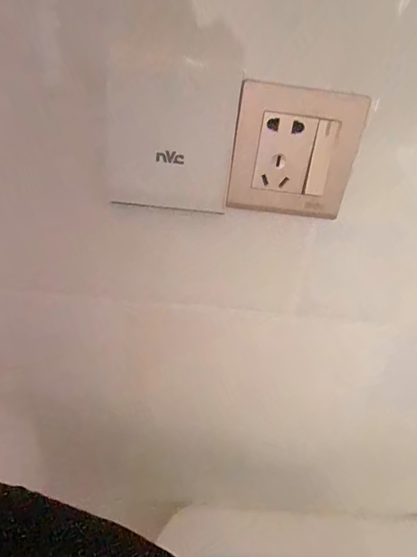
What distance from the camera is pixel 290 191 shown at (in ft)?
0.936

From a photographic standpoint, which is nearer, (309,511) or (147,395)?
(147,395)

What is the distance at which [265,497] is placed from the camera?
1.613 feet

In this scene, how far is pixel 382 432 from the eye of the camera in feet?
1.521

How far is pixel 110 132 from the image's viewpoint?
0.692 feet

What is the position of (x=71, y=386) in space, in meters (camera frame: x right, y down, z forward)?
(-0.140, 0.110, 0.399)

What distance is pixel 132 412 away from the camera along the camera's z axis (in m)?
0.420

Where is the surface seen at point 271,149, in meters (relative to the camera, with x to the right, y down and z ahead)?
(0.044, -0.090, 0.272)

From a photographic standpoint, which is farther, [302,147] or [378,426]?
[378,426]

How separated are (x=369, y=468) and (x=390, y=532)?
0.089m

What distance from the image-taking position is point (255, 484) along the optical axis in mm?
487

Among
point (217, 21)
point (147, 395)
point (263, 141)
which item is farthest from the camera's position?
point (147, 395)

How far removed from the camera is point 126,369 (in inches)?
15.51

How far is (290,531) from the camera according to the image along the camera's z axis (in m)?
0.490

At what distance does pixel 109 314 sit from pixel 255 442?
0.245m

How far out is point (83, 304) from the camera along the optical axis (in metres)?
0.346

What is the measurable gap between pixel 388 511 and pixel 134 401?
361mm

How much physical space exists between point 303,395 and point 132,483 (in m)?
0.227

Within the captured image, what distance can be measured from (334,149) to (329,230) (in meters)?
0.065

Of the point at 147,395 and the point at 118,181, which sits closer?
the point at 118,181

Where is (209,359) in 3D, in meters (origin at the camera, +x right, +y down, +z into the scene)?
(0.001, 0.082, 0.397)

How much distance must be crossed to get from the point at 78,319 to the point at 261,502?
33.5 cm

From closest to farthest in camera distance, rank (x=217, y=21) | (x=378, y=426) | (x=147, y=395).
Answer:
(x=217, y=21) < (x=147, y=395) < (x=378, y=426)
